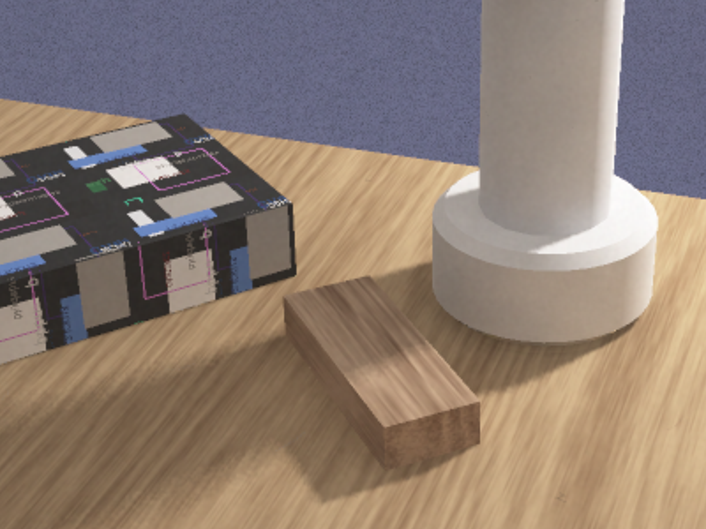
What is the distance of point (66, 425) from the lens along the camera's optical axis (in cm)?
47.9

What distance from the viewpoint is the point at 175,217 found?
1.742ft

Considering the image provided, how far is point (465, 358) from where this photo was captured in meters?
0.505

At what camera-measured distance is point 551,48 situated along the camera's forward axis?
471 mm

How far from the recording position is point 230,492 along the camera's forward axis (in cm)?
44.8

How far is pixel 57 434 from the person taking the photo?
0.475 metres

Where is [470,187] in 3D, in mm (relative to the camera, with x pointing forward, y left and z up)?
(535, -41, 27)

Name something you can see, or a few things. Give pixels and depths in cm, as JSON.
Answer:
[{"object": "block", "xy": [382, 372], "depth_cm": 47.1}]

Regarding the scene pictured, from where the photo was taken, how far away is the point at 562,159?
1.606ft

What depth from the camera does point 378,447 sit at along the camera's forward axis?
0.455 meters

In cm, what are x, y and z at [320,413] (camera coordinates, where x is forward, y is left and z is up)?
(48.1, 1.0, -4.6)
